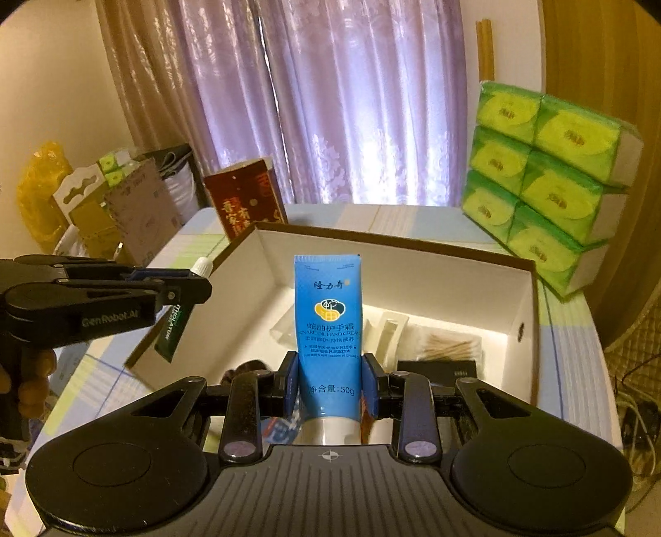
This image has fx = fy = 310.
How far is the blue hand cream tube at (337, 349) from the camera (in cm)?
14.0
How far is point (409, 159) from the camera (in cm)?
127.3
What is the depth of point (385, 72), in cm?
103.1
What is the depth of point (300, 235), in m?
0.370
